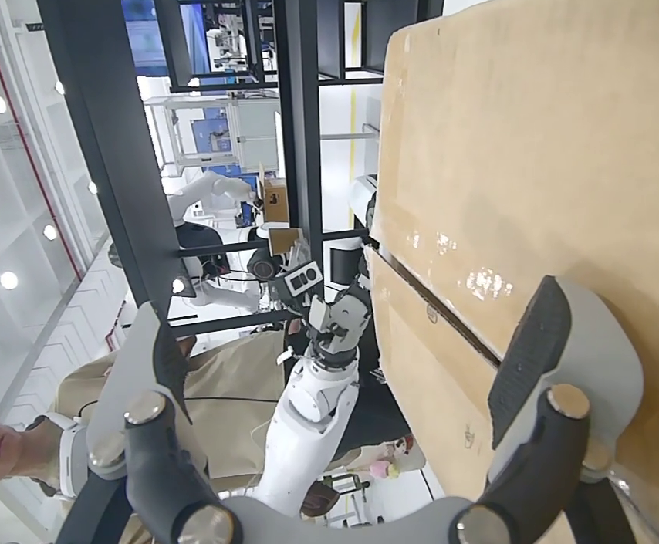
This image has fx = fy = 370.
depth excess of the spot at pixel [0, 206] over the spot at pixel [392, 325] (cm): 424.3
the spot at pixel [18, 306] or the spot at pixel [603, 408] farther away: spot at pixel [18, 306]
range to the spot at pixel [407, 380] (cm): 23.1
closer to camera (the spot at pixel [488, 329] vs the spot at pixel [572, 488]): spot at pixel [572, 488]
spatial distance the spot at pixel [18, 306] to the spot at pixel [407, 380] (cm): 562.9
